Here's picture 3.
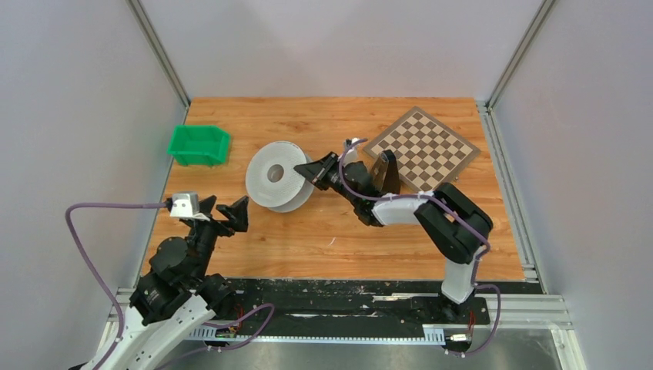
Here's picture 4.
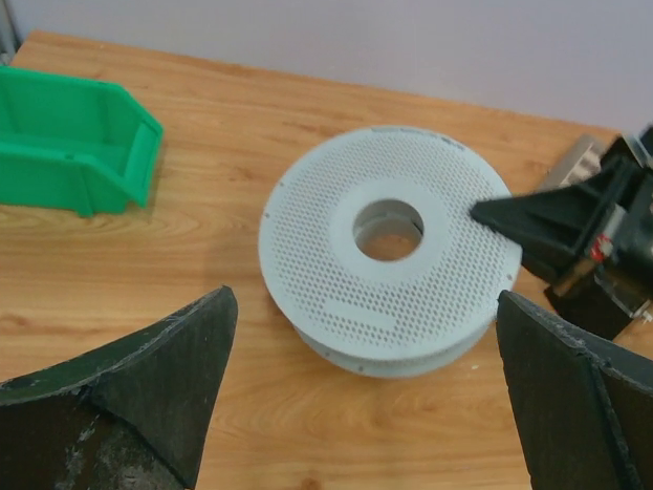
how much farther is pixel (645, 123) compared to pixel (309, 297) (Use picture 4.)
Approximately 0.515 m.
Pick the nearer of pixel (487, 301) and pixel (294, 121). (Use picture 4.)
Pixel (487, 301).
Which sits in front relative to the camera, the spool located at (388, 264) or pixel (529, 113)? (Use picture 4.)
The spool located at (388, 264).
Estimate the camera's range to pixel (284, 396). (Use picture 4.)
Approximately 0.392 m.
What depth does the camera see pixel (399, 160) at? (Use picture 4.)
Approximately 0.362 m.
